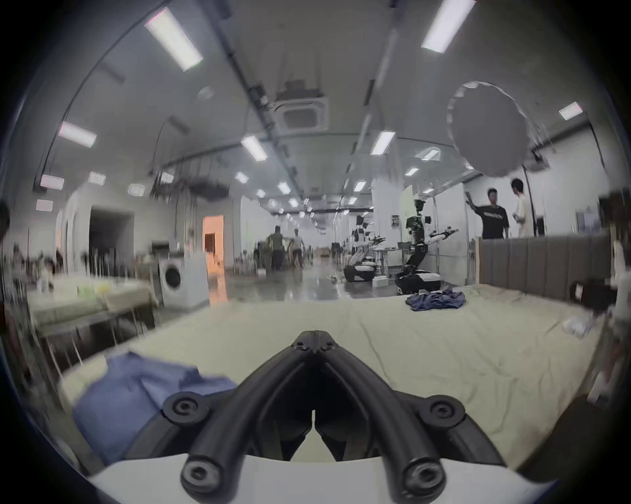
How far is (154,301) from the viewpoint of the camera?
114.7 cm

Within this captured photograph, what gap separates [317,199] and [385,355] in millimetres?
7911

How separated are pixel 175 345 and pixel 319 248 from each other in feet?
24.234

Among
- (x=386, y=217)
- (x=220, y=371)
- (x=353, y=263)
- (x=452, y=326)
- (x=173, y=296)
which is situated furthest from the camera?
(x=386, y=217)

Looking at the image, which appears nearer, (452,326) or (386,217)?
(452,326)

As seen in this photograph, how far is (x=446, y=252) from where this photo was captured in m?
2.983

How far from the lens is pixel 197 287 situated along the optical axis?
244.3 cm

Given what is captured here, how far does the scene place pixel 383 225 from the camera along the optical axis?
6.199 m

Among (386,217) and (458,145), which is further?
(386,217)

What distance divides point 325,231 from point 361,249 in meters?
3.675

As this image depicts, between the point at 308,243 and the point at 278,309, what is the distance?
6892 millimetres

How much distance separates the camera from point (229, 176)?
6999 millimetres

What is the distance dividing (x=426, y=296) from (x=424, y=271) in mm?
2236

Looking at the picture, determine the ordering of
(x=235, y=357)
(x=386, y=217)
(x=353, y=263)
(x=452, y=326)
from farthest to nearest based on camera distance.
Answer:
1. (x=386, y=217)
2. (x=353, y=263)
3. (x=452, y=326)
4. (x=235, y=357)

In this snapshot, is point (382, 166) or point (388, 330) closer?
point (388, 330)

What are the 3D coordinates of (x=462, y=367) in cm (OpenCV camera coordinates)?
(37.2, 29.1, 31.3)

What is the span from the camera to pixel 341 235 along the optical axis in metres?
7.861

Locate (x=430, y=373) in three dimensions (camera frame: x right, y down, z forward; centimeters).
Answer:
(28.1, 29.6, 34.0)

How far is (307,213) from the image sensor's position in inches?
310.83

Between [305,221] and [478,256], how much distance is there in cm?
710.6

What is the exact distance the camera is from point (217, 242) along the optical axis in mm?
7015

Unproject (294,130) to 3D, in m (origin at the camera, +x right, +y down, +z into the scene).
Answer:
(-0.439, -2.567, 3.365)

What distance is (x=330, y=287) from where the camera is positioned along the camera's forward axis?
380.0 cm
